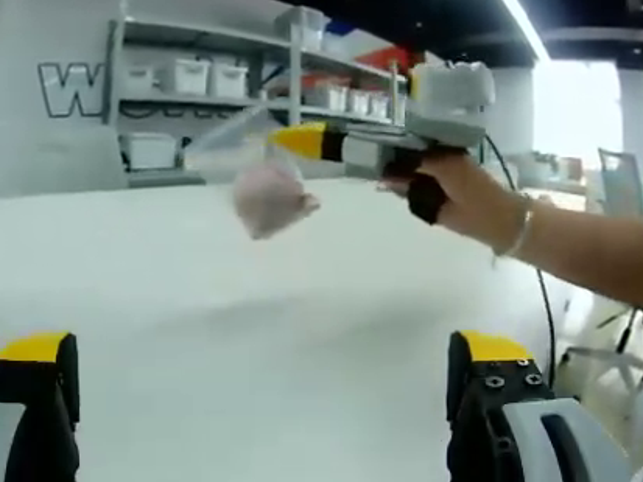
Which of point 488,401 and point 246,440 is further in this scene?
point 246,440

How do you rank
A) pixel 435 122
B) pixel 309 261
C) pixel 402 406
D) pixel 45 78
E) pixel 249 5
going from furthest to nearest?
pixel 249 5
pixel 45 78
pixel 309 261
pixel 435 122
pixel 402 406

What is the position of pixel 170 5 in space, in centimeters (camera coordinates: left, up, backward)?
(131.3, 214.5, -222.1)

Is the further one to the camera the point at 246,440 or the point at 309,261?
the point at 309,261

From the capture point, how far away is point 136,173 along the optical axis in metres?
2.137

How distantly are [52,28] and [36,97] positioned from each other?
61.0cm

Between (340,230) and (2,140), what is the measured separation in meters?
2.638

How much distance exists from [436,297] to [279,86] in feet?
10.782

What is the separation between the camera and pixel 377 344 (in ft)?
0.901

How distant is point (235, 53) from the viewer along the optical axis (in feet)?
8.688

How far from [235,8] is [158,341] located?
11.486 feet

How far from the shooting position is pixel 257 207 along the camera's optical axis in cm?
27.7

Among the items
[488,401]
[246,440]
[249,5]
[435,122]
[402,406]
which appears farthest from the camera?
[249,5]

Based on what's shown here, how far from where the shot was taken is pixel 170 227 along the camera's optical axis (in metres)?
0.588

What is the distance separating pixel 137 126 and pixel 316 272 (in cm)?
259.9

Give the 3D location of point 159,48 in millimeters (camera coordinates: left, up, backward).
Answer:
(1325, 1607, -2193)

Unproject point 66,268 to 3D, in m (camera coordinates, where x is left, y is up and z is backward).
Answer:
(0.328, -0.049, -0.339)

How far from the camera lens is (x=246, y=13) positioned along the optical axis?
2771 mm

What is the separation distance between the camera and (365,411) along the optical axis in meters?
0.196

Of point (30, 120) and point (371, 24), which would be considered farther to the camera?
point (371, 24)

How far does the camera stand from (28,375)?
60 mm

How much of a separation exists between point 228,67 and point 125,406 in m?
2.533

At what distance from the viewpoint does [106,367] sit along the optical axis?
195 mm
